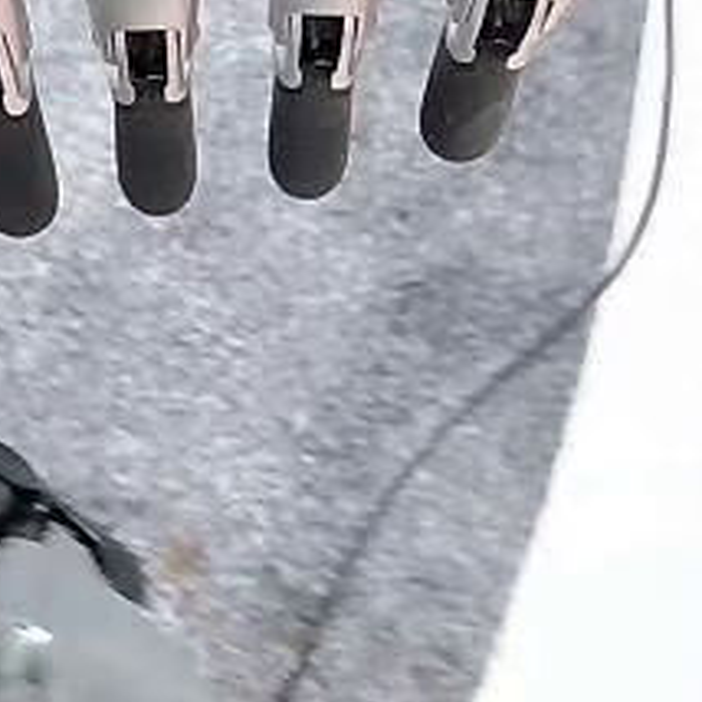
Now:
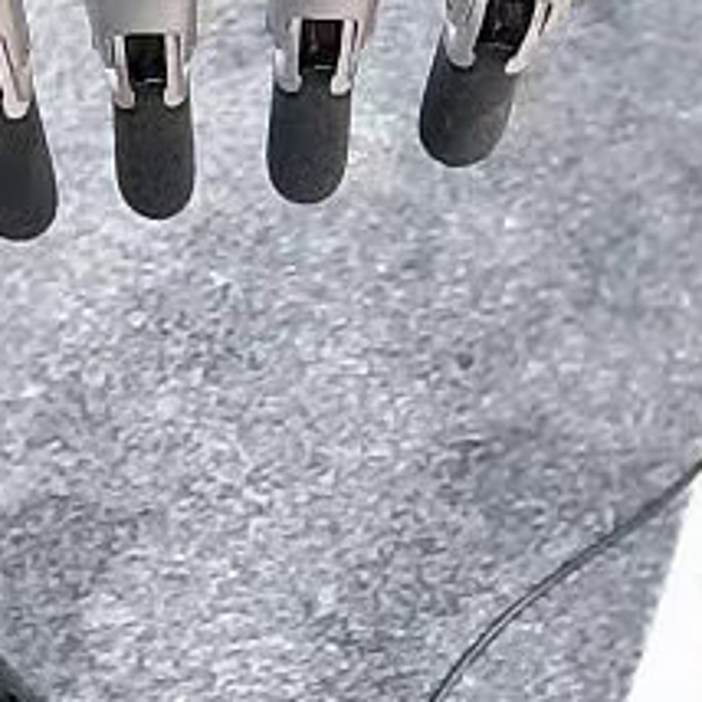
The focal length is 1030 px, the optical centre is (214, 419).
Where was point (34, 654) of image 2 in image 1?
[65, 481]
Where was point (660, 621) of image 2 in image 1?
[576, 416]
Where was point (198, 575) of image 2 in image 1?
[194, 409]
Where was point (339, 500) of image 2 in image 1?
[305, 339]
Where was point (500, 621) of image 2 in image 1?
[444, 426]
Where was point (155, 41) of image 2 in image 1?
on the gripper
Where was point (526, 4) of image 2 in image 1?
on the gripper
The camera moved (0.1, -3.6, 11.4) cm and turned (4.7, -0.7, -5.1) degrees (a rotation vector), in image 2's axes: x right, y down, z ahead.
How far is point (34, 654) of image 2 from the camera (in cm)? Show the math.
Match in image 1: (65, 481)
Lens distortion: small
Corrected for the turn = (65, 481) rotated by (-4.7, 0.7, 5.1) degrees = (68, 553)
Parallax in y = 553 − 654 = -101 px
Pixels from centre = 553 − 419 = 134 px
Depth = (focal length × move down − pixels from centre × move ahead) / parallax = (1030 × (-3.6) − 134 × 11.4) / (-101) = (-3708 − 1527.6) / (-101) = -5235.6 / (-101) = 51.8 cm
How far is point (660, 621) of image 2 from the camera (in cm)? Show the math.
Match in image 1: (576, 416)
Lens distortion: small
Corrected for the turn = (576, 416) rotated by (-4.7, 0.7, 5.1) degrees = (587, 534)
Parallax in y = 534 − 621 = -87 px
Pixels from centre = 534 − 419 = 115 px
Depth = (focal length × move down − pixels from centre × move ahead) / parallax = (1030 × (-3.6) − 115 × 11.4) / (-87) = (-3708 − 1311) / (-87) = -5019 / (-87) = 57.7 cm
